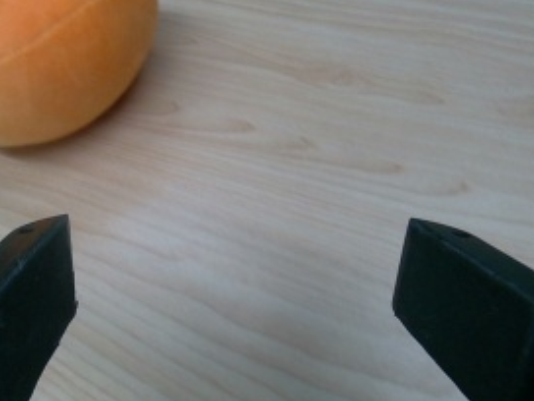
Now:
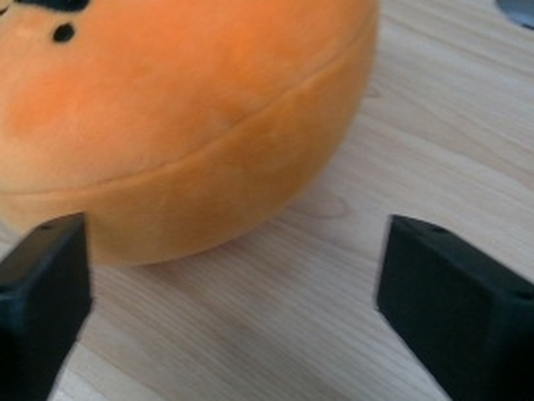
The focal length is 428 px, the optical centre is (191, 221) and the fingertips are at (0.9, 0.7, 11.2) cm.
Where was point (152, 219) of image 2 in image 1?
[22, 82]
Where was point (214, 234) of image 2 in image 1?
[65, 95]
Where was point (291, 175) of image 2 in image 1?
[97, 54]
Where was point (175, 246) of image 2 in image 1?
[44, 103]
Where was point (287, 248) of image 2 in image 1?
[139, 134]
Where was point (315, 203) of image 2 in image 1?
[156, 107]
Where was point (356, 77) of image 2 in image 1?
[130, 1]
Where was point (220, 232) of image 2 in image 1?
[73, 99]
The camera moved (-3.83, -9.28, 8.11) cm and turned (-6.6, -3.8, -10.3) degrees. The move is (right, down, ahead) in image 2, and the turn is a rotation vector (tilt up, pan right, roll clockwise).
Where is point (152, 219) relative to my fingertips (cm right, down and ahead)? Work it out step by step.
In image 1: (22, 82)
Lens distortion: small
Without the rotation = (22, 82) rotated by (6.6, 3.8, 10.3) degrees = (79, 2)
Disparity in y = 2 − 219 = -217 px
Pixels from centre = 2 − 221 = -219 px
Depth = (focal length × move down − pixels from centre × move ahead) ÷ disparity = (428 × (-9.28) − (-219) × 8.11) ÷ (-217) = (-3971.84 − (-1776.09)) ÷ (-217) = -2195.75 ÷ (-217) = 10.1 cm
Right of the camera = (x − centre x) × depth ÷ focal length = (152 − 191) × 10.1 ÷ 428 = -0.9 cm
Down from the camera = (y − centre y) × depth ÷ focal length = (219 − 221) × 10.1 ÷ 428 = 0.0 cm
Offset = (right, down, depth) − fingertips = (-0.9, 0.0, 10.1) − (0.9, 0.7, 11.2) = (-1.8, -0.7, -1.1) cm
Between the fingers? maybe
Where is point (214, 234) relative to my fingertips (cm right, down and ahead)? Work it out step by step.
In image 1: (65, 95)
Lens distortion: small
Without the rotation = (65, 95) rotated by (6.6, 3.8, 10.3) degrees = (120, 23)
Disparity in y = 23 − 234 = -211 px
Pixels from centre = 23 − 221 = -198 px
Depth = (focal length × move down − pixels from centre × move ahead) ÷ disparity = (428 × (-9.28) − (-198) × 8.11) ÷ (-211) = (-3971.84 − (-1605.78)) ÷ (-211) = -2366.06 ÷ (-211) = 11.2 cm
Right of the camera = (x − centre x) × depth ÷ focal length = (214 − 191) × 11.2 ÷ 428 = 0.6 cm
Down from the camera = (y − centre y) × depth ÷ focal length = (234 − 221) × 11.2 ÷ 428 = 0.3 cm
Offset = (right, down, depth) − fingertips = (0.6, 0.3, 11.2) − (0.9, 0.7, 11.2) = (-0.3, -0.4, 0.0) cm
Between the fingers? yes
